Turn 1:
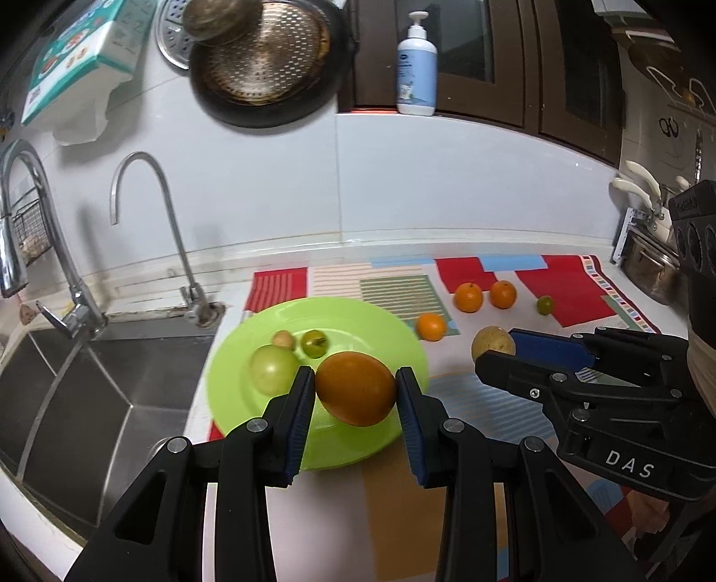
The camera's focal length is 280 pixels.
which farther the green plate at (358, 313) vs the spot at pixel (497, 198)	The spot at pixel (497, 198)
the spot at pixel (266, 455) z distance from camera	6.9 centimetres
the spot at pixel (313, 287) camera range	40.1 centimetres
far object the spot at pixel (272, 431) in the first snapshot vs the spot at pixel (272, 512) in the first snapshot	The spot at pixel (272, 512) in the first snapshot
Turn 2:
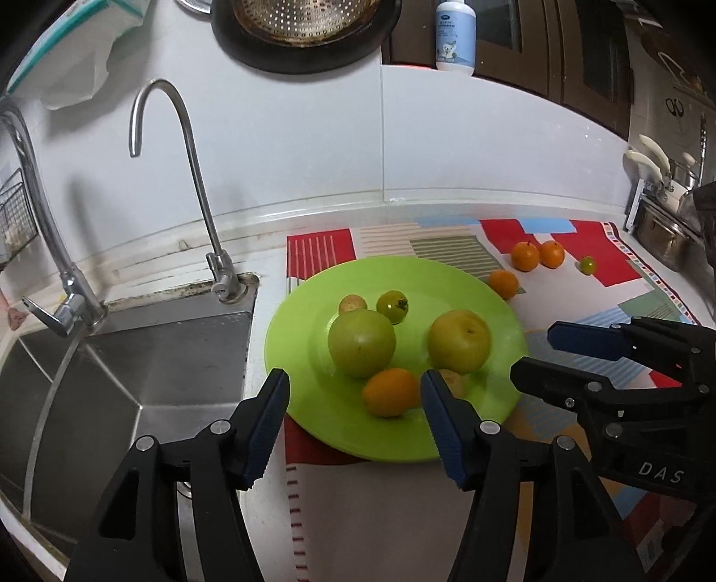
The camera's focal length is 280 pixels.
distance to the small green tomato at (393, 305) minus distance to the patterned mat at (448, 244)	-12.2 centimetres
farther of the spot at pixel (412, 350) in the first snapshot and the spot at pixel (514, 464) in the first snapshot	The spot at pixel (412, 350) in the first snapshot
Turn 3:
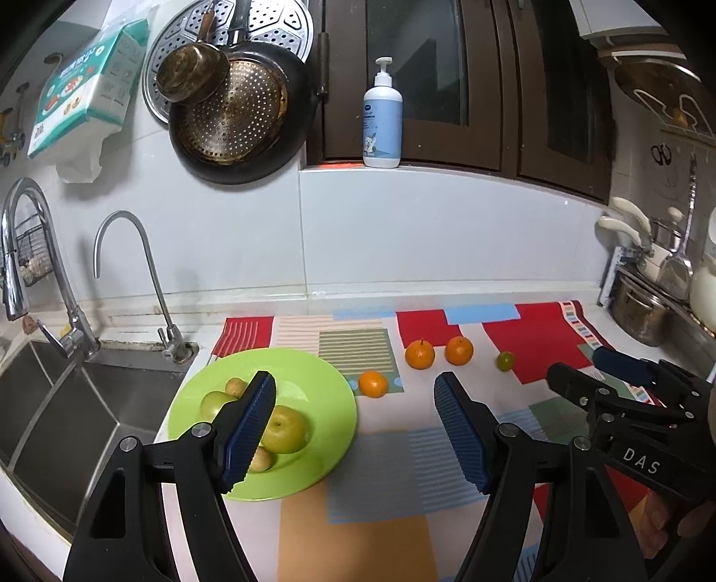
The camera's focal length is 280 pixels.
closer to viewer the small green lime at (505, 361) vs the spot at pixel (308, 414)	The spot at pixel (308, 414)
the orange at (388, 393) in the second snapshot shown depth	16.6 centimetres
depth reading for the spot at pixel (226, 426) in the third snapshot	7.6 centimetres
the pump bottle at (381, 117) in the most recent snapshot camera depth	33.6 centimetres
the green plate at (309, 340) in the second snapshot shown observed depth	22.9 centimetres
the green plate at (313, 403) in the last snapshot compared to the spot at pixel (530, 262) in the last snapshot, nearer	The green plate at (313, 403) in the last snapshot
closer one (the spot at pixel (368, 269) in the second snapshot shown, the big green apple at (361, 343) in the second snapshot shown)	The big green apple at (361, 343) in the second snapshot shown
